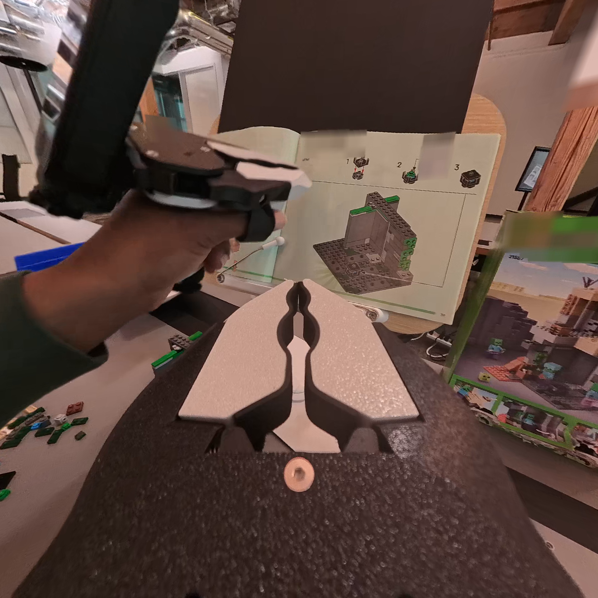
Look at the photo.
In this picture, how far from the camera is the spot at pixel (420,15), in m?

Approximately 0.246 meters.

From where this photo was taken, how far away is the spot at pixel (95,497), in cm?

I'd estimate 5.0 centimeters.

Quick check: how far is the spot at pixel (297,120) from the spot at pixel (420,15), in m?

The distance is about 0.148 meters.

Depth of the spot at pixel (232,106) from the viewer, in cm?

32.1 centimeters or so.

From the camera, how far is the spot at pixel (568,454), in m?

0.298 meters or so.

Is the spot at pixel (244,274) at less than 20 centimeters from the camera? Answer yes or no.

no

